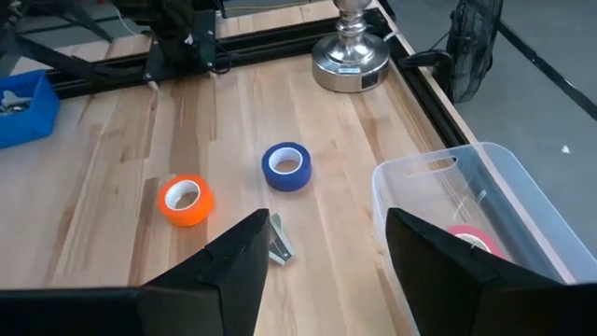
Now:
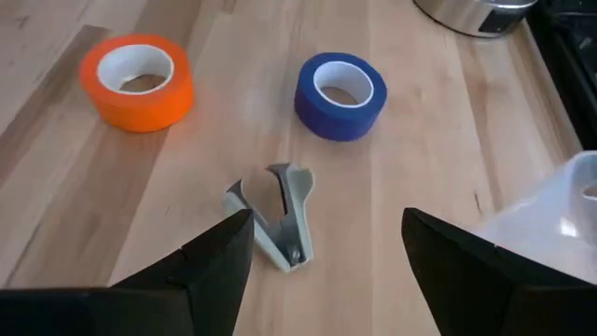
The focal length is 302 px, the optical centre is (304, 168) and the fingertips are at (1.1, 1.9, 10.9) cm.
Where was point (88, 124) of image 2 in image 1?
[168, 231]
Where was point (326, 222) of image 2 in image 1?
[299, 235]
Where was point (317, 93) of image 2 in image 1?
[274, 171]
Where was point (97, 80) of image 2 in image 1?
[167, 207]
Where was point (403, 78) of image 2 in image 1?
[324, 138]
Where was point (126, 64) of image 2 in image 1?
[176, 194]
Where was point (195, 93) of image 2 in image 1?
[213, 196]
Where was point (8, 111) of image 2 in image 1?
[131, 238]
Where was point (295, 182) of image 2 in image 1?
[274, 221]
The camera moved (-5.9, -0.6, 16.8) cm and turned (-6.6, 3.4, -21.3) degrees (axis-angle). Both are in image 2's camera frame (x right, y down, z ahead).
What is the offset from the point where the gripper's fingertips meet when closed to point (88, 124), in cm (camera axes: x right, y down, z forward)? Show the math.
Match in image 1: (168, 231)
Lens distortion: small
Corrected for the turn = (168, 231) rotated by (6.6, -3.4, 21.3) degrees = (140, 140)
Shift in x = 140 - 88 = 52 px
Pixels from centre = 140 - 304 = -164 px
Depth = (focal length · move right - pixels from centre · move ahead) / shift = (302 · (-5.9) - (-164) · 16.8) / 52 = (-1781.8 - (-2755.2)) / 52 = 973.4 / 52 = 18.7 cm
Right of the camera ≈ -13.5 cm
Down from the camera ≈ -2.8 cm
Offset = (right, down, depth) - fingertips = (-13.5, -2.8, 18.7) - (1.1, 1.9, 10.9) = (-14.6, -4.7, 7.8) cm
Between the fingers? no
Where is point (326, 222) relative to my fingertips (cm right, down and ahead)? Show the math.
Match in image 1: (299, 235)
Lens distortion: small
Corrected for the turn = (299, 235) rotated by (6.6, -3.4, 21.3) degrees = (264, 191)
Shift in x = 264 - 326 = -62 px
Pixels from centre = 264 - 304 = -40 px
Depth = (focal length · move right - pixels from centre · move ahead) / shift = (302 · (-5.9) - (-40) · 16.8) / (-62) = (-1781.8 - (-672)) / (-62) = -1109.8 / (-62) = 17.9 cm
Right of the camera = (x - centre x) · depth / focal length = (326 - 304) · 17.9 / 302 = 1.3 cm
Down from the camera = (y - centre y) · depth / focal length = (222 - 168) · 17.9 / 302 = 3.2 cm
Offset = (right, down, depth) - fingertips = (1.3, 3.2, 17.9) - (1.1, 1.9, 10.9) = (0.2, 1.3, 7.0) cm
Between the fingers? no
